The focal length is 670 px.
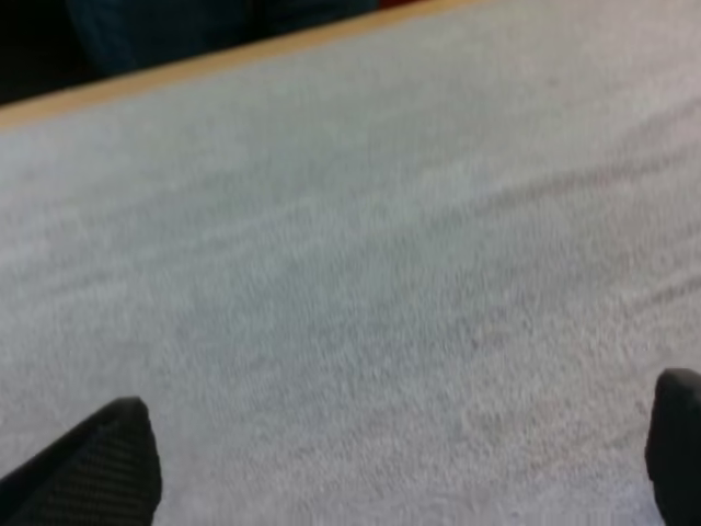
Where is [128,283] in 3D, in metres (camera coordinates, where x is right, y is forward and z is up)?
(-0.142, 0.402, -0.005)

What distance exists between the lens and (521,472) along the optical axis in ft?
1.097

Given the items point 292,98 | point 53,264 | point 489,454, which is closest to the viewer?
point 489,454

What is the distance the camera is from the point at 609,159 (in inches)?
18.01

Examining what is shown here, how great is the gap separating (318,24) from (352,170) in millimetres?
394

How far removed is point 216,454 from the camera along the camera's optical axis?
12.61 inches

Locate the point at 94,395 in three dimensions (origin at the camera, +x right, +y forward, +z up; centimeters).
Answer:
(-13.9, 34.5, -6.2)

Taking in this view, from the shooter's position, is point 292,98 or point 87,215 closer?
point 87,215

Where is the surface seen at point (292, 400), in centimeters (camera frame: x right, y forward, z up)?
(-3.7, 34.3, -6.5)

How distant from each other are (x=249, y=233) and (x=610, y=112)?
0.276 m

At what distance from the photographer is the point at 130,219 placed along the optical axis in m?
0.437

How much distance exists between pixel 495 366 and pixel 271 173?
20.6 cm

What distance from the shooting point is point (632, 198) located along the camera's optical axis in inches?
17.16

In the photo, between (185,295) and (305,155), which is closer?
(185,295)

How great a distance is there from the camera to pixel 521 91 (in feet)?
1.660

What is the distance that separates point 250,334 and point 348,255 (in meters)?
0.080

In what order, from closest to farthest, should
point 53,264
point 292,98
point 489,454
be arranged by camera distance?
point 489,454 < point 53,264 < point 292,98

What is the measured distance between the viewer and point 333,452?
0.330 meters

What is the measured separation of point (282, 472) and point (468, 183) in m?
0.230

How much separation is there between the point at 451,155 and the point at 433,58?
0.384 ft

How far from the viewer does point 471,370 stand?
0.361 metres

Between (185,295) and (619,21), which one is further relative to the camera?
(619,21)

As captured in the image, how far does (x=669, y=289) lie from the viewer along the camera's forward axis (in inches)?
15.50
